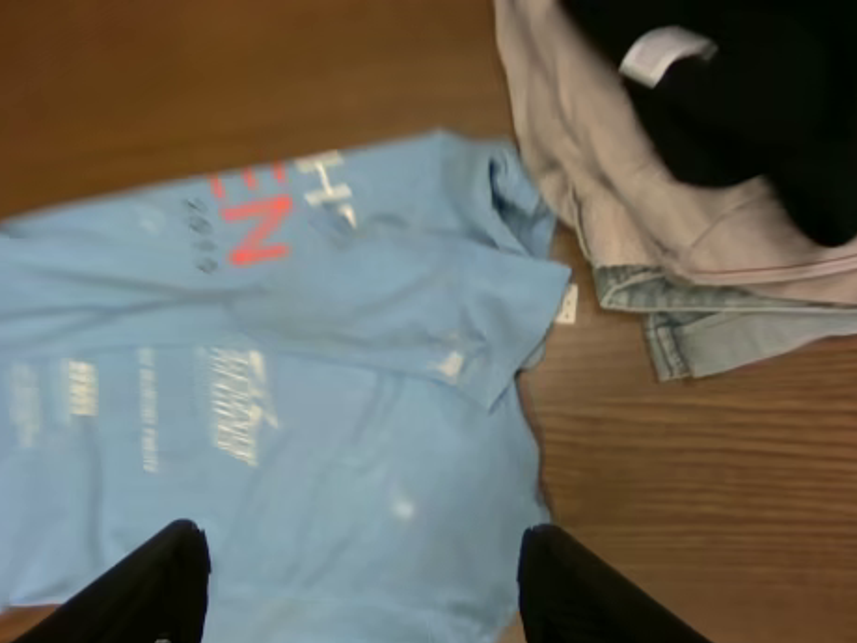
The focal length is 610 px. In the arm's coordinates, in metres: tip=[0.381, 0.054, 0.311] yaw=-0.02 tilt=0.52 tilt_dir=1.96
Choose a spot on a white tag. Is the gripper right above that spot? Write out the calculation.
White tag: at (667, 45)
Where the gripper would land: (469, 408)
Gap right in the image ≈ 0.099 m
Gap up in the image ≈ 0.181 m
Image right, in the arm's axes = (cos(yaw), sin(yaw)) = (cos(-0.02), sin(-0.02)) = (1.000, -0.020)
Image up, in the arm's axes = (-sin(yaw), cos(yaw)) = (0.020, 1.000)
Move = gap right × image right + gap up × image up = 0.099 × (1.000, -0.020) + 0.181 × (0.020, 1.000) = (0.103, 0.179) m
Target = tip + move = (0.381, 0.054) + (0.103, 0.179) = (0.484, 0.233) m
Length of the move = √(0.103² + 0.179²) = 0.207 m
Lined up (within 0.02 m)? 0.207 ≥ 0.02, so no
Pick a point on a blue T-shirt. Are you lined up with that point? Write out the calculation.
Blue T-shirt: at (220, 351)
Where the gripper would land: (469, 408)
Gap right in the image ≈ -0.187 m
Gap up in the image ≈ 0.038 m
Image right, in the arm's axes = (cos(yaw), sin(yaw)) = (cos(-0.02), sin(-0.02)) = (1.000, -0.020)
Image up, in the arm's axes = (-sin(yaw), cos(yaw)) = (0.020, 1.000)
Move = gap right × image right + gap up × image up = -0.187 × (1.000, -0.020) + 0.038 × (0.020, 1.000) = (-0.186, 0.042) m
Target = tip + move = (0.381, 0.054) + (-0.186, 0.042) = (0.195, 0.096) m
Length of the move = √((-0.186)² + 0.042²) = 0.191 m
Lined up (within 0.02 m)? 0.191 ≥ 0.02, so no
